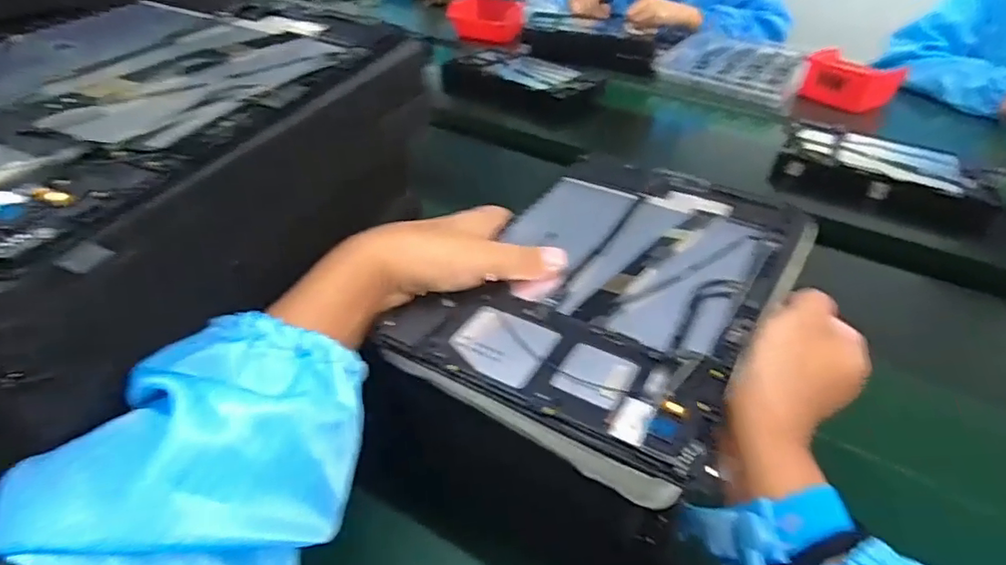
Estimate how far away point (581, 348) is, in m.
0.297
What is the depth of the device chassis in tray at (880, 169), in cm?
72.2
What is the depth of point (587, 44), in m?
1.030
